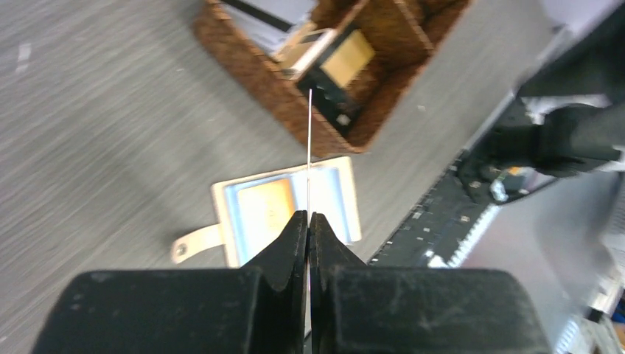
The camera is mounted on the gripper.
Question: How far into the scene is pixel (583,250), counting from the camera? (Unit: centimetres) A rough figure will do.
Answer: 65 centimetres

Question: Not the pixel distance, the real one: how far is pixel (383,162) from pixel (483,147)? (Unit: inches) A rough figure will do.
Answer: 7 inches

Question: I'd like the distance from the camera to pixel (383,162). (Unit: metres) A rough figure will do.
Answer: 0.41 metres

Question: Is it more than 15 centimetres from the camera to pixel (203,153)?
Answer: yep

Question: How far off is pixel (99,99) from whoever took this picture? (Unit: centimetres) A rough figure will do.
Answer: 27 centimetres

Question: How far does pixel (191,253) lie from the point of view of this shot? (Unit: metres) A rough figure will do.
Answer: 0.29 metres

